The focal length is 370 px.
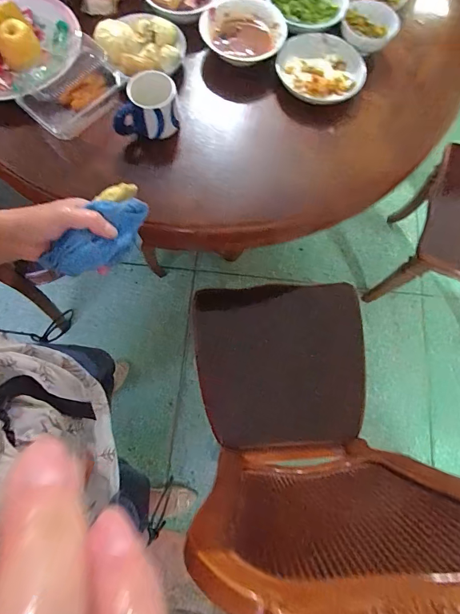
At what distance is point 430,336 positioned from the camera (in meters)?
1.509

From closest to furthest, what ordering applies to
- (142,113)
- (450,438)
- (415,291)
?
(142,113) → (450,438) → (415,291)

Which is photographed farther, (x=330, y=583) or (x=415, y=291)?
(x=415, y=291)

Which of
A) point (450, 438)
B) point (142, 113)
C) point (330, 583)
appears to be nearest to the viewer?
point (330, 583)

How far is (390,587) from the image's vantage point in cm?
40.4

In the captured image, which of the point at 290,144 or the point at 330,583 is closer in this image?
the point at 330,583

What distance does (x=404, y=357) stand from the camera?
1481mm

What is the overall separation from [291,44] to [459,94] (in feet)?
1.237

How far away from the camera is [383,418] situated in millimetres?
1408

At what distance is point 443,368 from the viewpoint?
1.469m

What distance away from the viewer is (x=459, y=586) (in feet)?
1.312

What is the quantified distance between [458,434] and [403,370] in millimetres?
282

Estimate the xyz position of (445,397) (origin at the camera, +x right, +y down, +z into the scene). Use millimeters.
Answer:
(819, 342, 1432)

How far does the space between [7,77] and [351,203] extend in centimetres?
74.2

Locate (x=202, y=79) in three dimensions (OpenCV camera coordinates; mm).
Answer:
(-60, -486, 781)

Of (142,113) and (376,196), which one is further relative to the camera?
(376,196)

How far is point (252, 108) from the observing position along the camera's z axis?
78.0 centimetres

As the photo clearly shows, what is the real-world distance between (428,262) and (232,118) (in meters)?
0.721

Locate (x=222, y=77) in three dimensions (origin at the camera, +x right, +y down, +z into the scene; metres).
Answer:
(-0.017, -0.485, 0.775)

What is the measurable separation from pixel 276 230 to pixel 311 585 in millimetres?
537

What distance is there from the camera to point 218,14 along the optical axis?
78.1 centimetres

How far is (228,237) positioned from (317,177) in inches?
9.54

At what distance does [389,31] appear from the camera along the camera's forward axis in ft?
2.582
